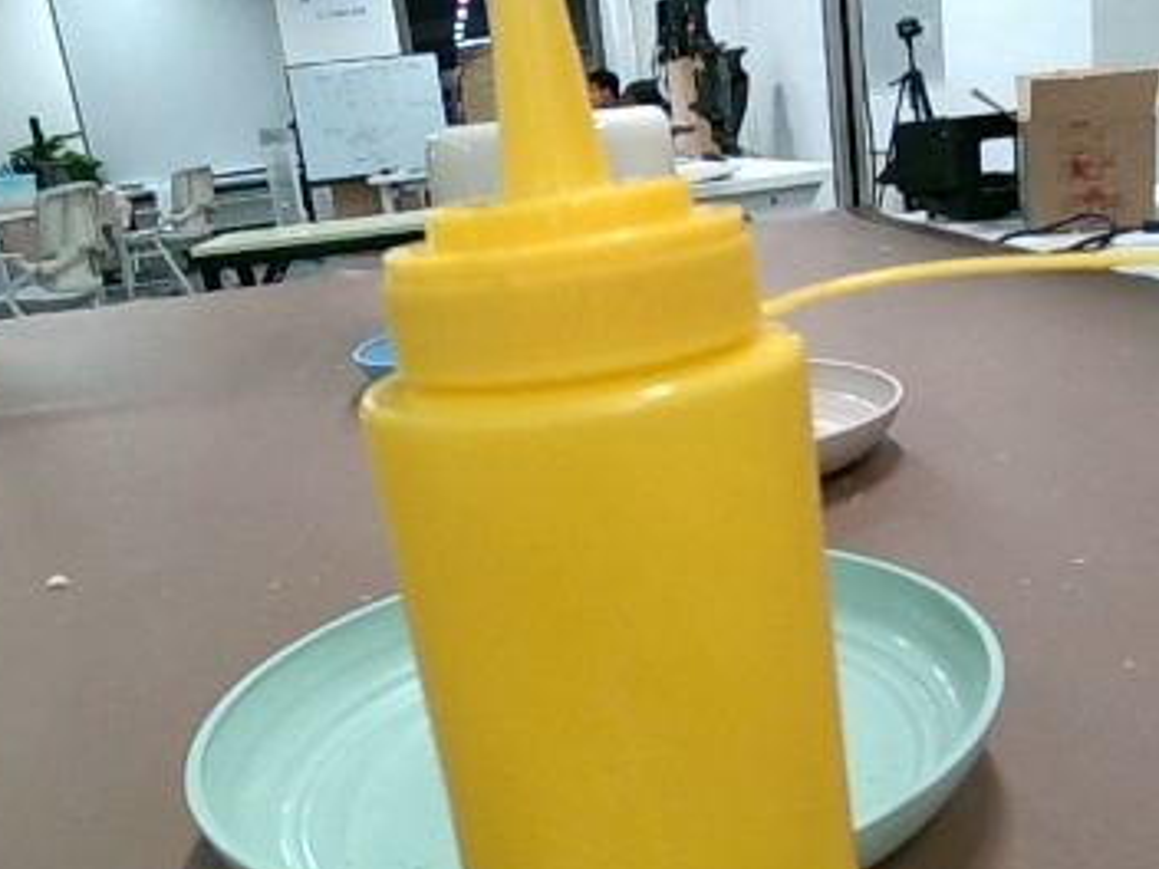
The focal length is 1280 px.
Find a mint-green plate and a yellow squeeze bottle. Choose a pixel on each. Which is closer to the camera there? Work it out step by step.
Mint-green plate: at (311, 778), depth ≈ 31.9 cm
Yellow squeeze bottle: at (591, 426), depth ≈ 11.3 cm
Depths: 11.3 < 31.9
Closer: yellow squeeze bottle
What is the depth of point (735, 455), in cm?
11.8
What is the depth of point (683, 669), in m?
0.122
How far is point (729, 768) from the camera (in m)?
0.127
